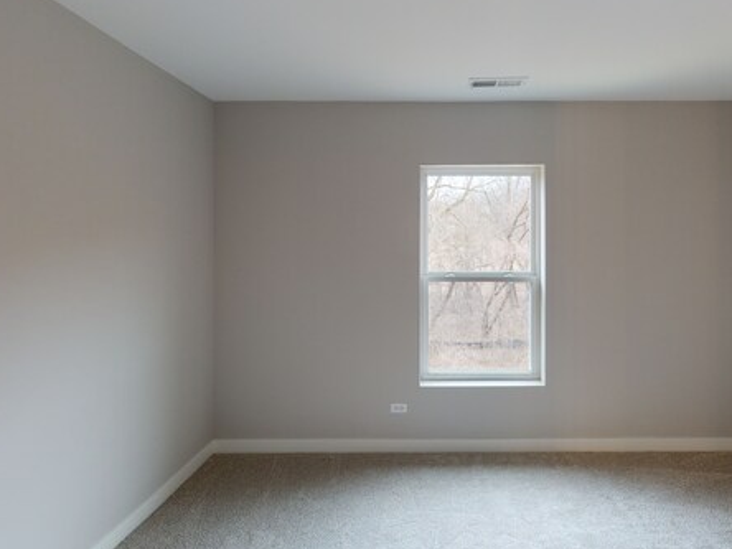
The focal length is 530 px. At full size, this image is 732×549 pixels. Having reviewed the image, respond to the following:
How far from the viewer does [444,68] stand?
2989mm

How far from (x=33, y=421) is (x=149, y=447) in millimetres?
927

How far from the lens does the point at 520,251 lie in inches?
149

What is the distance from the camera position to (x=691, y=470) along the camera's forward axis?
3.24 metres

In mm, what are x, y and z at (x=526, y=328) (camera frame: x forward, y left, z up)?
(3810, -1185, -400)

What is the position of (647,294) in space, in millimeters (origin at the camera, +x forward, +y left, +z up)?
(3564, -1986, -140)

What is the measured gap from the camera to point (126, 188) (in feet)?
9.53

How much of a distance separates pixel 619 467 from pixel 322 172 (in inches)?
112

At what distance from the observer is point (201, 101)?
3716 mm

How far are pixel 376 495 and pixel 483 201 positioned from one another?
2.09 m

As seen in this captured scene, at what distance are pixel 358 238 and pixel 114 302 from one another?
1.59 meters

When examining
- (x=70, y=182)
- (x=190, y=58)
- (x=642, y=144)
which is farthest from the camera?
(x=642, y=144)

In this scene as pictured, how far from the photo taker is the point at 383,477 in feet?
11.1

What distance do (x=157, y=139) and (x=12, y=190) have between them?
111 cm

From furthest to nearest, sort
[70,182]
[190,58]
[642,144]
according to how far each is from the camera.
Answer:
[642,144]
[190,58]
[70,182]

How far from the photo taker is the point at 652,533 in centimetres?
258

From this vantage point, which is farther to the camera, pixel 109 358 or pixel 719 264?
pixel 719 264

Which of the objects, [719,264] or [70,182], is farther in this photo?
[719,264]

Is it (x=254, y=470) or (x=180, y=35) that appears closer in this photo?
(x=180, y=35)

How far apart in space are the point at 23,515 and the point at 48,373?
1.78ft

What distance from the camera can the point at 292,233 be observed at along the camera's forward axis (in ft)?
12.6

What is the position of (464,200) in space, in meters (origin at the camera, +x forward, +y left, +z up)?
(3.82, -0.72, 0.54)

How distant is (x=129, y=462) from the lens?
2.94 meters
